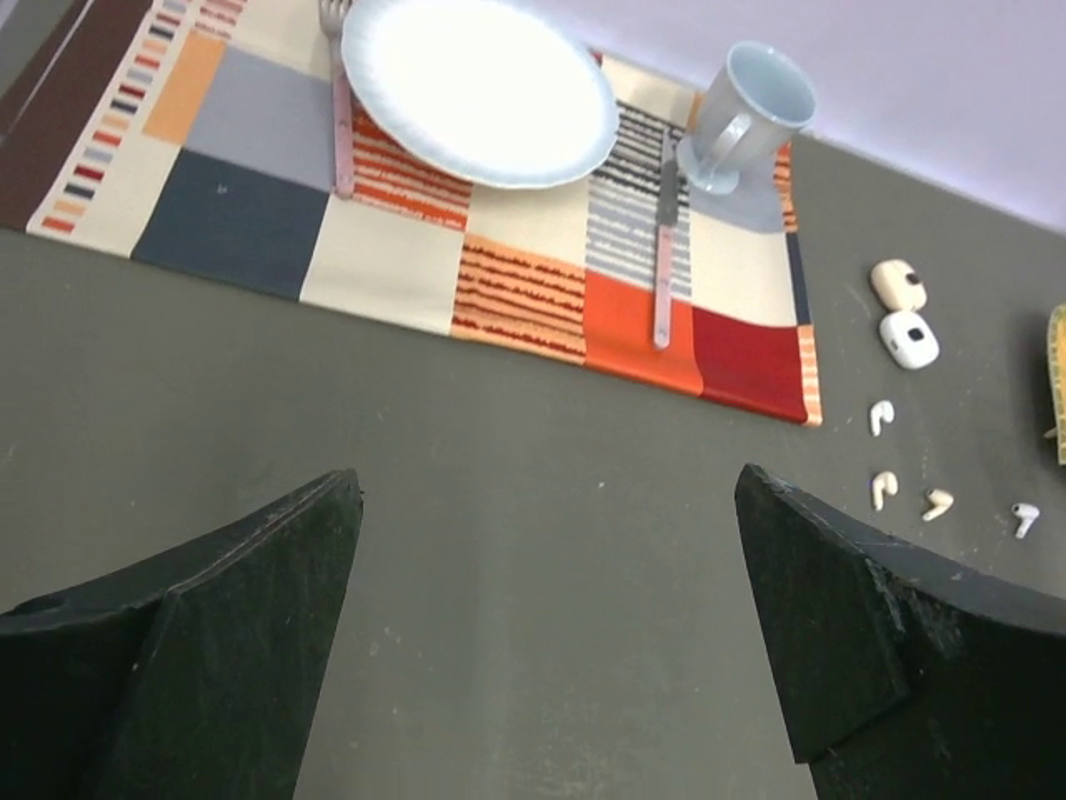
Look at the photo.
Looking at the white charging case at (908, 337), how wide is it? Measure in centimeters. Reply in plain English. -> Just about 4.1 cm.
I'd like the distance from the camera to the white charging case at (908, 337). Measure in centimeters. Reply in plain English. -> 56.2 cm or so.
